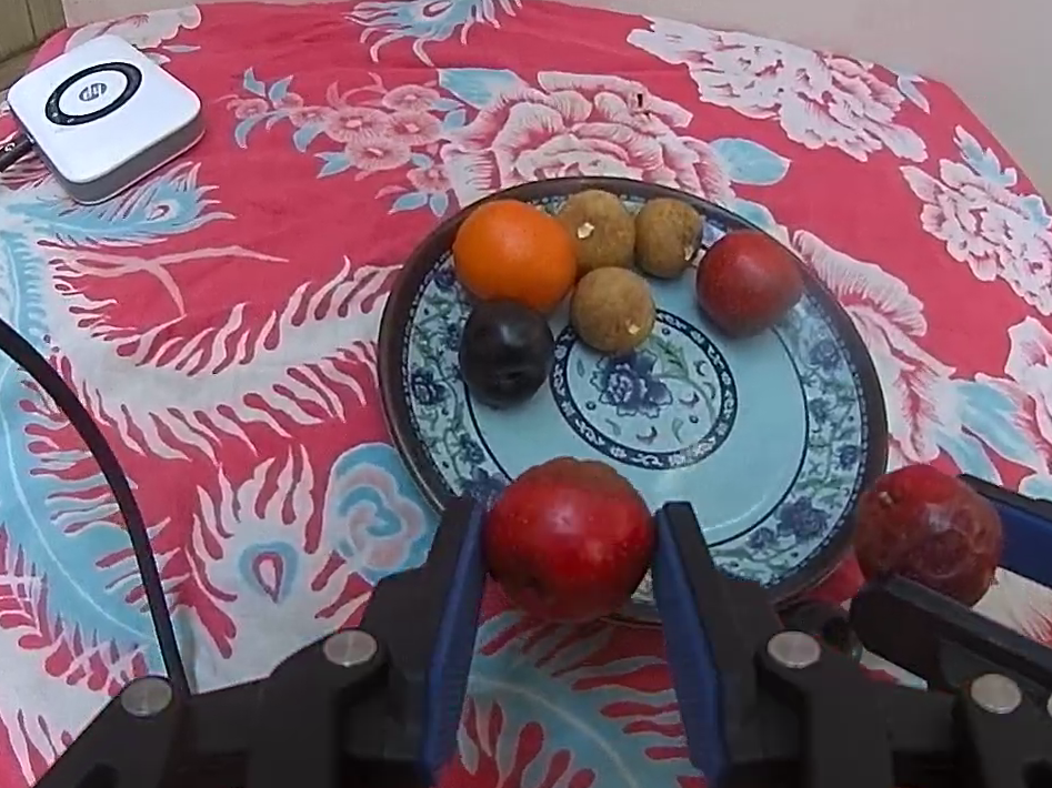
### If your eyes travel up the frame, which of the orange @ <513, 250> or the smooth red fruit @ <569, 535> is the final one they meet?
the orange

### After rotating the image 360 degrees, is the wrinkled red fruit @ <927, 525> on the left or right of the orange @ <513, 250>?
right

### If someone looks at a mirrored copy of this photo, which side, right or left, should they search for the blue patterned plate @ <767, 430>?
left

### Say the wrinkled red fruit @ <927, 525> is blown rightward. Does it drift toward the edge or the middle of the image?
the edge

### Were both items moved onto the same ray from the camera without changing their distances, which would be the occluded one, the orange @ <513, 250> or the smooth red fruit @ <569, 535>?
the orange

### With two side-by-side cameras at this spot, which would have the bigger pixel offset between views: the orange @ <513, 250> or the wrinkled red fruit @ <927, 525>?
the wrinkled red fruit

